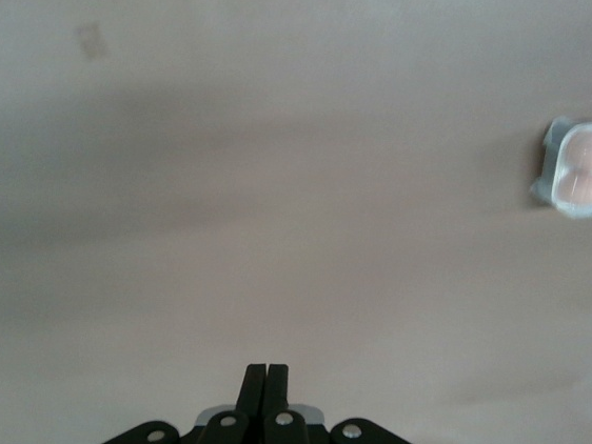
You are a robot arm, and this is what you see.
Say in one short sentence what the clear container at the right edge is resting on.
The clear container is resting on a pale, plain surface.
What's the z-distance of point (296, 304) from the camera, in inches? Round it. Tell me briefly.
Judging by eye, point (296, 304) is 21 inches from the camera.
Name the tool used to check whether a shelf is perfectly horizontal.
A spirit level
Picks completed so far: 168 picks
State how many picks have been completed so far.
168 picks
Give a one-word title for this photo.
Gripper
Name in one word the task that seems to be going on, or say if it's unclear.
Unclear
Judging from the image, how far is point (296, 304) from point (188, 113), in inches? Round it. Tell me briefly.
As the crow flies, point (296, 304) to point (188, 113) is 11 inches.
